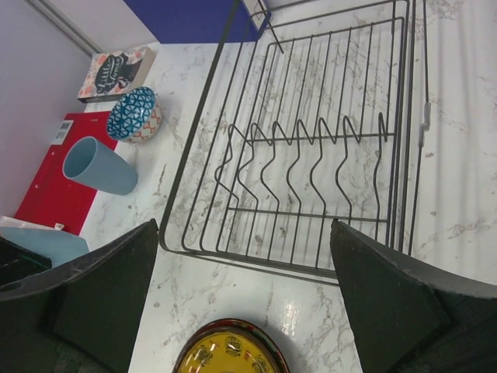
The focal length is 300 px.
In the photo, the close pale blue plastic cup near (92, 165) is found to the left of the gripper.
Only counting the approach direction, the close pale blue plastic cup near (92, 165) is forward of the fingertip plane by 25.2 centimeters.
